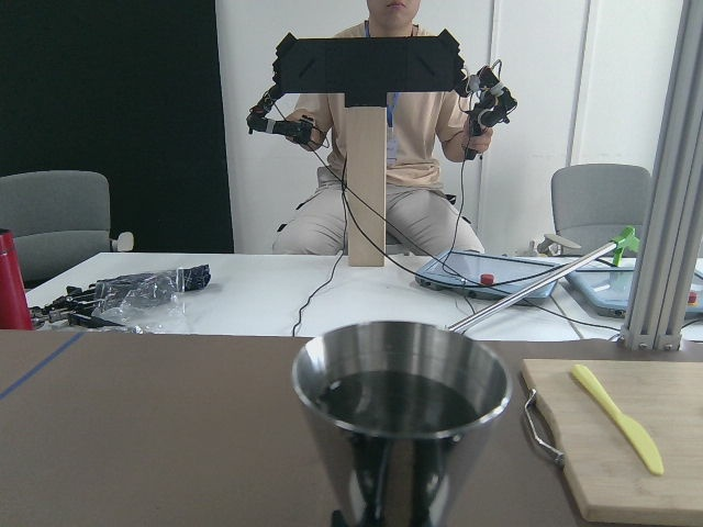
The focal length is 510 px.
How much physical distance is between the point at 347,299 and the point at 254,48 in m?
1.764

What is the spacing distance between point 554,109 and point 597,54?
298mm

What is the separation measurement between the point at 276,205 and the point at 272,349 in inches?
79.35

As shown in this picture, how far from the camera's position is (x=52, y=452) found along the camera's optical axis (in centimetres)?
50.0

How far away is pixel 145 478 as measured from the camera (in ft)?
1.529

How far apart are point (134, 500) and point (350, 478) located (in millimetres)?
295

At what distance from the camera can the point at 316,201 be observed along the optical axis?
1631 millimetres

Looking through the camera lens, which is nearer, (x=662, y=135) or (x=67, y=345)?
(x=662, y=135)

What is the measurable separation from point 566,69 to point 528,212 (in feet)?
2.286

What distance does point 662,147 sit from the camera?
59.6 centimetres

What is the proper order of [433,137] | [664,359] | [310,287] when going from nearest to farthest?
[664,359], [310,287], [433,137]

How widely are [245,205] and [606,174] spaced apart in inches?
66.62

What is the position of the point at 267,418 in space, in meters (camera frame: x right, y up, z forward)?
(-0.091, -0.163, 0.547)

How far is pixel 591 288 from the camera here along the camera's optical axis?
1093 millimetres

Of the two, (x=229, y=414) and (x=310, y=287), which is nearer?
(x=229, y=414)

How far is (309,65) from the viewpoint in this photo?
3.886 feet

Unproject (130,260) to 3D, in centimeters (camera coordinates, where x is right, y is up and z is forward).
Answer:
(-60.0, 1.5, 138.1)

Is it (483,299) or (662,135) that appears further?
(483,299)

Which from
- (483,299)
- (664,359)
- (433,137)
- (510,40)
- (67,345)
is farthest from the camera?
(510,40)

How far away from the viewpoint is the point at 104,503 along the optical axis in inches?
17.26

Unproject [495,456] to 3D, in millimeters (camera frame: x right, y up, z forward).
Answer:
(137, -181, 488)

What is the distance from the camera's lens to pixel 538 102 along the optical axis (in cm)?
246.1

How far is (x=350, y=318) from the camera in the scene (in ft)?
3.365
